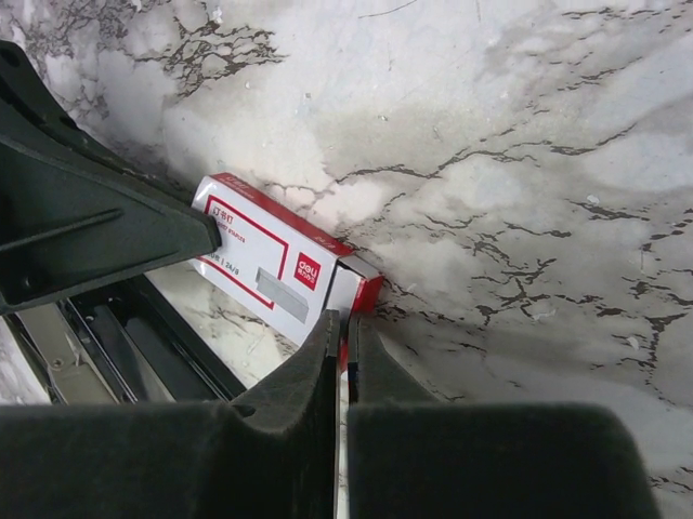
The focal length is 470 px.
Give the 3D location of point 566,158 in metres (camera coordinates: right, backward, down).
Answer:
(0.053, -0.109, -0.024)

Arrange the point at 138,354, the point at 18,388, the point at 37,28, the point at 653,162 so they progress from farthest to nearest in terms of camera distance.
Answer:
the point at 18,388, the point at 37,28, the point at 138,354, the point at 653,162

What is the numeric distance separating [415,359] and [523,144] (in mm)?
72

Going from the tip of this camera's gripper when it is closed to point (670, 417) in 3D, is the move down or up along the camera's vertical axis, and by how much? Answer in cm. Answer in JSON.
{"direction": "down", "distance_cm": 1.7}

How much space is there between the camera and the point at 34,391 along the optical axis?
0.400 m

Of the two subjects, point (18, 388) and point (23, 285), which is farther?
point (18, 388)

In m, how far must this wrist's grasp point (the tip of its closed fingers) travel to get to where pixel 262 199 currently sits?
0.057

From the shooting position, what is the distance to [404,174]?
0.138 meters

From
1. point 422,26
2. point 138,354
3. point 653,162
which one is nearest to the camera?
point 653,162

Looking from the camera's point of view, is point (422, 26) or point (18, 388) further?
point (18, 388)

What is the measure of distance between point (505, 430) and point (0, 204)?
0.203 m

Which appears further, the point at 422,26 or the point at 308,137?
the point at 308,137

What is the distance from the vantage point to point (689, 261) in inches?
3.84

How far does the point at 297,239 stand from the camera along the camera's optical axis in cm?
15.8

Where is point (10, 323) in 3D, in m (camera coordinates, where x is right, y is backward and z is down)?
(-0.219, -0.313, 0.042)

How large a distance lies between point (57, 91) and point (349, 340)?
0.787ft

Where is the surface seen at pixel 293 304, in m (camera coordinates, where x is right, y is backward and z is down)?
(-0.018, -0.163, 0.016)

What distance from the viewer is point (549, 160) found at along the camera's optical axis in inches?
4.39

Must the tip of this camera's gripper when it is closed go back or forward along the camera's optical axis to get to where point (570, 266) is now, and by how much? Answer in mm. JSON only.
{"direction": "back", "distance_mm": 36}

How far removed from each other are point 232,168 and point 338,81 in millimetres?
61

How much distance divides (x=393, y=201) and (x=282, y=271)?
0.158ft

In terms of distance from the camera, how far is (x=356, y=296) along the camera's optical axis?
5.78 inches

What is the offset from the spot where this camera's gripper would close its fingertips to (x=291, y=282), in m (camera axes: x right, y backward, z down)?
(-0.020, -0.013, -0.012)

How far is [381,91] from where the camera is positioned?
13.7 cm

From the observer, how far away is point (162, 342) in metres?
0.222

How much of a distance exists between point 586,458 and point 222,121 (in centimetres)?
17.9

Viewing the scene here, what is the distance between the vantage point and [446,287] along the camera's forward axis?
13.6 cm
